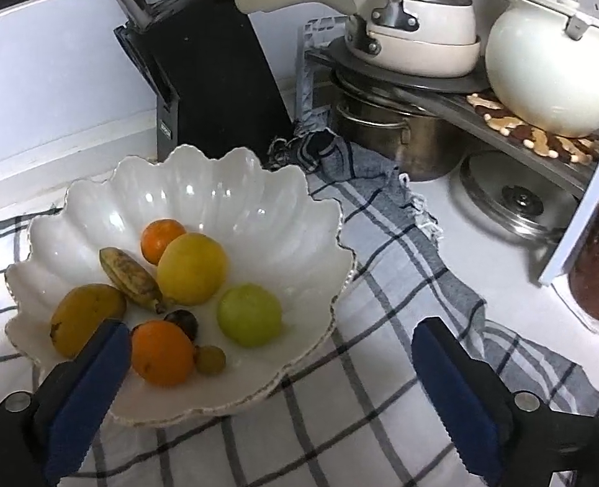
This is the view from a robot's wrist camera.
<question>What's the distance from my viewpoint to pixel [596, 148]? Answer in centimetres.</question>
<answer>Maybe 30.5 centimetres.</answer>
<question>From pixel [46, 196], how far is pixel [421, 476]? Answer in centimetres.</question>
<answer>They're about 52.1 centimetres apart.</answer>
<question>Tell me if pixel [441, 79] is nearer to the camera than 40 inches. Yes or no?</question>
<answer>yes</answer>
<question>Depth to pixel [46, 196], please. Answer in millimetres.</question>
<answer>Its depth is about 428 millimetres.</answer>
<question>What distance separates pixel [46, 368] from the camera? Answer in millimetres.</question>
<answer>I'd say 210 millimetres.</answer>
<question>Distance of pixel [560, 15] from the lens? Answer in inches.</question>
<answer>That's 9.2 inches.</answer>
